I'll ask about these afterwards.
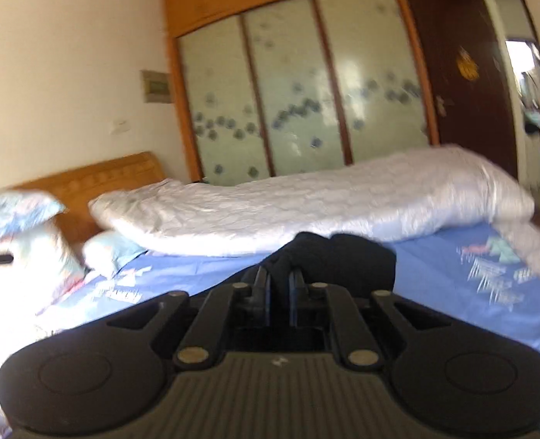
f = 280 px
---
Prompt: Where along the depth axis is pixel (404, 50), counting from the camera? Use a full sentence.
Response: From where the picture was taken, pixel (404, 50) is about 1.77 m away.

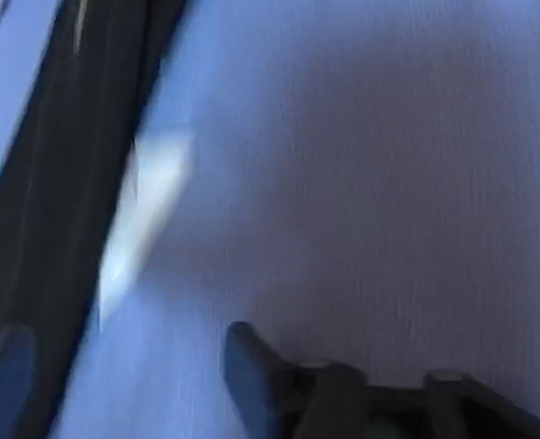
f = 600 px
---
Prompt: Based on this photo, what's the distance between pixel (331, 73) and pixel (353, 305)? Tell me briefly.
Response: Pixel (331, 73) and pixel (353, 305) sit about 0.09 m from each other.

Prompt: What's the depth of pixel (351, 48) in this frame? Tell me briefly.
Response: The camera sees pixel (351, 48) at a depth of 0.21 m.

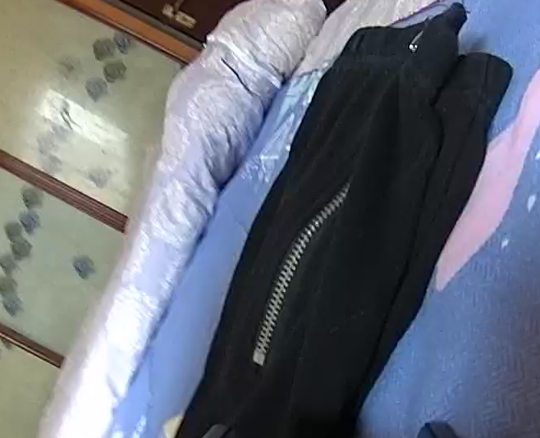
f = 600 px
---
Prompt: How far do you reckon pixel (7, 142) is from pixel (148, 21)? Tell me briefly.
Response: Straight-line distance, pixel (7, 142) to pixel (148, 21): 0.75 m.

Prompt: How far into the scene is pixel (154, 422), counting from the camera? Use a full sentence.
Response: The distance from the camera to pixel (154, 422) comes out to 0.65 m.

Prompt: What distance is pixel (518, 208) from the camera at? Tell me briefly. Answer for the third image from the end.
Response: The distance from the camera to pixel (518, 208) is 0.64 m.

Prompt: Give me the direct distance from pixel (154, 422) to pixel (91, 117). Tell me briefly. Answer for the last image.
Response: Pixel (154, 422) and pixel (91, 117) are 1.94 m apart.

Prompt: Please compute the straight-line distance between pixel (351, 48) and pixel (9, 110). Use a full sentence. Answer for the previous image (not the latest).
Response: The actual distance between pixel (351, 48) and pixel (9, 110) is close to 0.46 m.

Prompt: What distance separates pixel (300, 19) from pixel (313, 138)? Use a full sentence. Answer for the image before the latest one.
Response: A string stretched from pixel (300, 19) to pixel (313, 138) would measure 0.06 m.

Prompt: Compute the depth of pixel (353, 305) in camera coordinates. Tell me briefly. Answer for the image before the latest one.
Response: The distance between the lens and pixel (353, 305) is 0.17 m.

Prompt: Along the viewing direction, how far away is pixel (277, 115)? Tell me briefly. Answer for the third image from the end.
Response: The camera sees pixel (277, 115) at a depth of 2.21 m.

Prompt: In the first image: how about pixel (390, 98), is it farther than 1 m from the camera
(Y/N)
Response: Y.

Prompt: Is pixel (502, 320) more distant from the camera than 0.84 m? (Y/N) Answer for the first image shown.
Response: N.

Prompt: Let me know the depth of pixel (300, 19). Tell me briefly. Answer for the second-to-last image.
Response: The camera sees pixel (300, 19) at a depth of 0.24 m.

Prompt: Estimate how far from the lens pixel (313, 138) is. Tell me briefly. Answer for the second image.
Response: Pixel (313, 138) appears at a camera distance of 0.21 m.

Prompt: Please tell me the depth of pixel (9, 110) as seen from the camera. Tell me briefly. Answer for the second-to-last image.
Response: Pixel (9, 110) lies at roughly 0.56 m from the camera.

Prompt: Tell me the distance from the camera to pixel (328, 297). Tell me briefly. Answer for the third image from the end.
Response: Pixel (328, 297) appears at a camera distance of 0.09 m.

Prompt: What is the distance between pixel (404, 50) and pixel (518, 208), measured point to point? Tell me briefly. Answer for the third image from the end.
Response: Going straight from pixel (404, 50) to pixel (518, 208) covers 1.74 m.

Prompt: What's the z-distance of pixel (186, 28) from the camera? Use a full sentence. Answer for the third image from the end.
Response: The distance from the camera to pixel (186, 28) comes out to 2.08 m.

